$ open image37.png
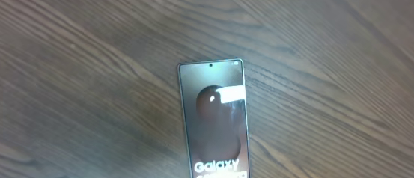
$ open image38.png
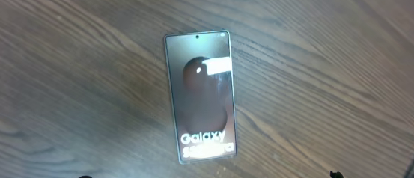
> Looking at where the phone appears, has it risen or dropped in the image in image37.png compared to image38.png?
dropped
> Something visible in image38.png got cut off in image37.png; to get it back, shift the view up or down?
down
